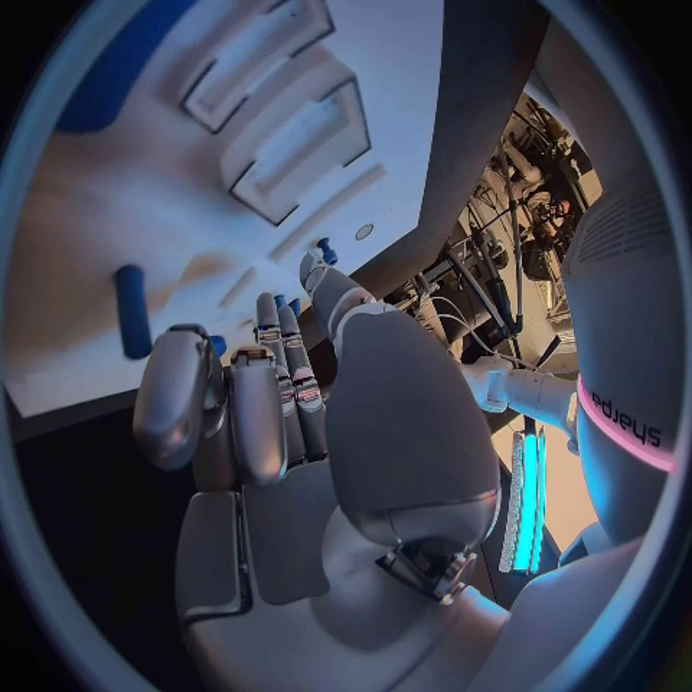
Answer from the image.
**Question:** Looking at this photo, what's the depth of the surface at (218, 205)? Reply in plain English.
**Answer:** It's roughly 86 millimeters from the lens.

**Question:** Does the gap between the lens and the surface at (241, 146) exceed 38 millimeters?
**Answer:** Yes.

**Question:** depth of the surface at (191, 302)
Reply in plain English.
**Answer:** Depth: 135 millimeters.

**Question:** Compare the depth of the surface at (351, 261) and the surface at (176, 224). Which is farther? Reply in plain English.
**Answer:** The more distant is the surface at (351, 261).

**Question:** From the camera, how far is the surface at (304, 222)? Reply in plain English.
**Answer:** It's 144 millimeters away.

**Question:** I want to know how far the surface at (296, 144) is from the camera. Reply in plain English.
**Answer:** 70 millimeters.

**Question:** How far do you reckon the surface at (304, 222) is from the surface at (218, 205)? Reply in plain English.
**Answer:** I get 73 millimeters.

